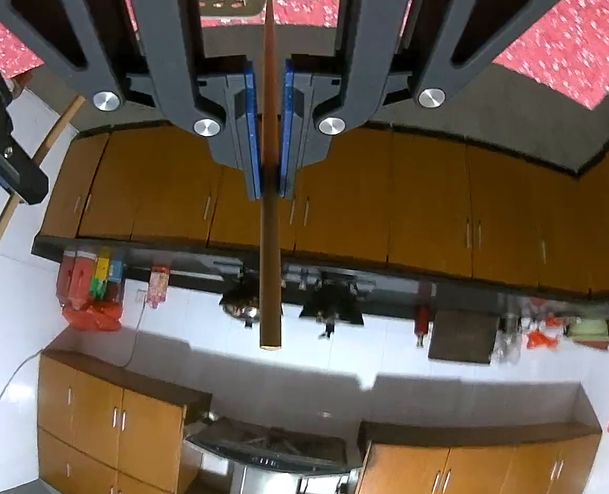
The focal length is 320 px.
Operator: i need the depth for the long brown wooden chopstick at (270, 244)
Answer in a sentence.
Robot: The z-distance from the camera to the long brown wooden chopstick at (270, 244) is 0.3 ft.
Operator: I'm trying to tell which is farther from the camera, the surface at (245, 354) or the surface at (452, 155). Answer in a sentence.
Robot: Of the surface at (245, 354) and the surface at (452, 155), the one sitting further away is the surface at (245, 354).
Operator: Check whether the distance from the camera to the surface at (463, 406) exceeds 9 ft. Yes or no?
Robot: No
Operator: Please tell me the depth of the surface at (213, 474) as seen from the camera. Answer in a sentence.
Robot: The z-distance from the camera to the surface at (213, 474) is 5.2 ft.
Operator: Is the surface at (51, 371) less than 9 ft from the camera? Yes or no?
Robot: Yes
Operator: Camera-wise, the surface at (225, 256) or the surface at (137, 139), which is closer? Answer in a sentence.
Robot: Of the surface at (225, 256) and the surface at (137, 139), the one in front from the camera's view is the surface at (225, 256).
